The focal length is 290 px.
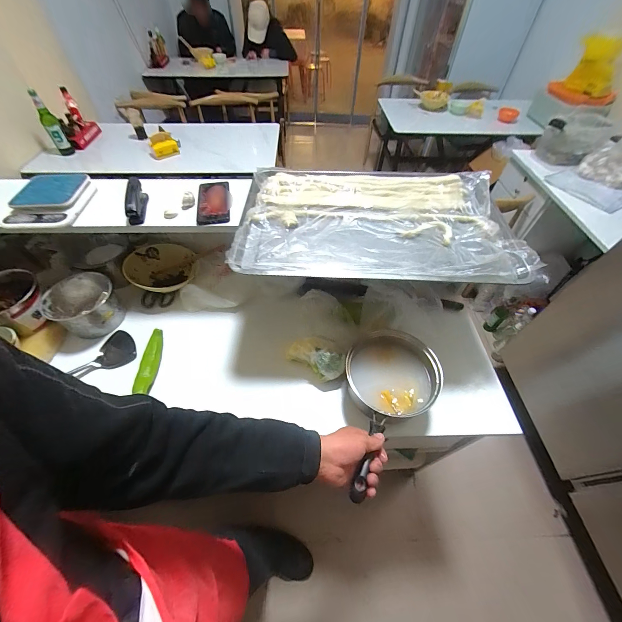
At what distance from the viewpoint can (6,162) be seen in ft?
4.211

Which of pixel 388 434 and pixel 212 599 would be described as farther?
pixel 388 434

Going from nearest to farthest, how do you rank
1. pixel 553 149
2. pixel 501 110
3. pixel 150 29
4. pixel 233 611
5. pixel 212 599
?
1. pixel 212 599
2. pixel 233 611
3. pixel 553 149
4. pixel 501 110
5. pixel 150 29

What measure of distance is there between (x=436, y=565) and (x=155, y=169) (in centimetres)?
194.6

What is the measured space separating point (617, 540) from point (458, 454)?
0.721 metres

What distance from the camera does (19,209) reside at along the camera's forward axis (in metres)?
0.606

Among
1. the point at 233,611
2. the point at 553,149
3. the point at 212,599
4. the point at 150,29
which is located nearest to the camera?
the point at 212,599

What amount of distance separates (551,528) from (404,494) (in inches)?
20.06

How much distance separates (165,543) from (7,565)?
33.4 cm

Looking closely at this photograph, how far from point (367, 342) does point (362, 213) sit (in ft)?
0.975

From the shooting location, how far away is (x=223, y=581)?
499 millimetres

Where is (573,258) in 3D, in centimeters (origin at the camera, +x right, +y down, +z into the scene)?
(118.7, -23.7, 129.7)

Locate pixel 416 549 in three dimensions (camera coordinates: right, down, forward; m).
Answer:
(0.381, 0.861, 1.034)

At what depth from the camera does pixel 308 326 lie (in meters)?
0.741

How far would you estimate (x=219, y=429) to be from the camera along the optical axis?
14.98 inches

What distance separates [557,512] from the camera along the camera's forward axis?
42.48 inches

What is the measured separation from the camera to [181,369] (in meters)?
0.720

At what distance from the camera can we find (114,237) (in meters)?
0.798

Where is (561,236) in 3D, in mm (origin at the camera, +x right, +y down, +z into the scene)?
(1105, -329, 1263)

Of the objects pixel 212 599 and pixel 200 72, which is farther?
pixel 200 72

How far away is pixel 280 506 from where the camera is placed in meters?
1.126

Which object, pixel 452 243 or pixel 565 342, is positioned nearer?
pixel 452 243

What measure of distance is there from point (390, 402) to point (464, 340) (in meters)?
0.293
